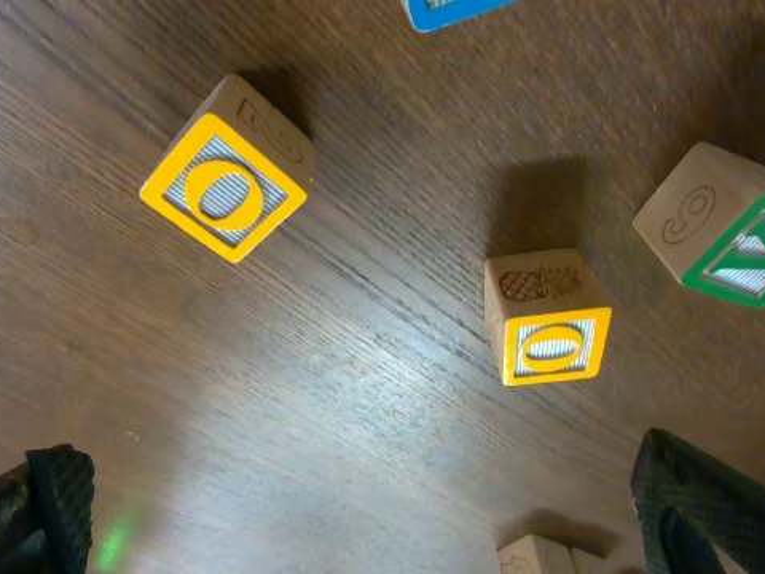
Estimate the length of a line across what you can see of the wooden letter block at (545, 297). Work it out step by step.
Actual size ≈ 4.1 cm
Opposite edges: (540, 251), (556, 380)
Size in pixels = √((556 - 540)² + (380 - 251)²) = 130 px
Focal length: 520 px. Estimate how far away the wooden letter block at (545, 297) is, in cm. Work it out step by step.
Depth = focal length × actual size / size in pixels = 520 × 4.1 / 130 = 16.4 cm
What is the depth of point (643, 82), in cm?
13.6
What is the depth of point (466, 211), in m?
0.161
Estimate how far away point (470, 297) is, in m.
0.183
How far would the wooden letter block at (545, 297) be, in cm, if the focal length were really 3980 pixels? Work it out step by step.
Depth = focal length × actual size / size in pixels = 3980 × 4.1 / 130 = 125.5 cm
